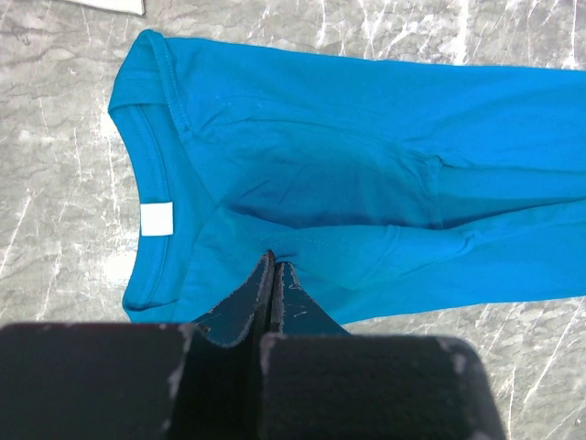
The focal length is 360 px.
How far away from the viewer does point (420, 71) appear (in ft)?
0.97

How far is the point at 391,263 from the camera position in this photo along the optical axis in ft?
0.96

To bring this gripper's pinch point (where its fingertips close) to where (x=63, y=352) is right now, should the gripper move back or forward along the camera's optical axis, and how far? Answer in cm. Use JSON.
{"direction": "back", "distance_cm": 11.7}

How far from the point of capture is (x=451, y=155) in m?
0.31

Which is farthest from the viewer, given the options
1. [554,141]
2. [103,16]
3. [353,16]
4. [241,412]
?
[554,141]

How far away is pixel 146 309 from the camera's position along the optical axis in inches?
11.23

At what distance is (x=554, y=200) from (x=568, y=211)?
0.67 inches

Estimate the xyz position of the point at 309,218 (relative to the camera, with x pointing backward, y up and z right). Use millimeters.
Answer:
(-301, 3, 15)

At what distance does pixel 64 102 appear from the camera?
0.842 feet

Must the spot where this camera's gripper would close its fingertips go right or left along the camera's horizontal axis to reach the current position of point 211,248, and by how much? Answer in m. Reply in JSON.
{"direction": "left", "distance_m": 0.060}

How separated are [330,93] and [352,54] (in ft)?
0.12

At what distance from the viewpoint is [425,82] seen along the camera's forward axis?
296 mm

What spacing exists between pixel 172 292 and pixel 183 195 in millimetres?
80

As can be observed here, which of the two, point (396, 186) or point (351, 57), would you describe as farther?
point (396, 186)

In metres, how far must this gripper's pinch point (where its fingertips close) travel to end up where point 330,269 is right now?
0.14

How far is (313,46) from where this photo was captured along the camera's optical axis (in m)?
0.28

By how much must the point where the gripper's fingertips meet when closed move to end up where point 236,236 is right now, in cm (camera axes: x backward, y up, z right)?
(-13.6, 0.6, -3.8)

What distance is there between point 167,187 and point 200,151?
38 millimetres

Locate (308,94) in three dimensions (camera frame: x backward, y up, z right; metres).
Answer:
(-0.281, 0.100, 0.013)

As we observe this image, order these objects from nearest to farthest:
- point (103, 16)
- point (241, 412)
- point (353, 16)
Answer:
point (241, 412), point (103, 16), point (353, 16)

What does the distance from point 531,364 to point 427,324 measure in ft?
0.46

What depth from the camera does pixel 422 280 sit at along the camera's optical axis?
0.32 metres

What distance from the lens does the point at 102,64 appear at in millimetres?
256

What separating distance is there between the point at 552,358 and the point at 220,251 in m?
0.37

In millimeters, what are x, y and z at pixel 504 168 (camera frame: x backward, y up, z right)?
(-326, 50, 196)

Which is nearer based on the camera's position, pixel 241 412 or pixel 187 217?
pixel 241 412

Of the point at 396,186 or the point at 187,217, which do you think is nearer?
the point at 187,217
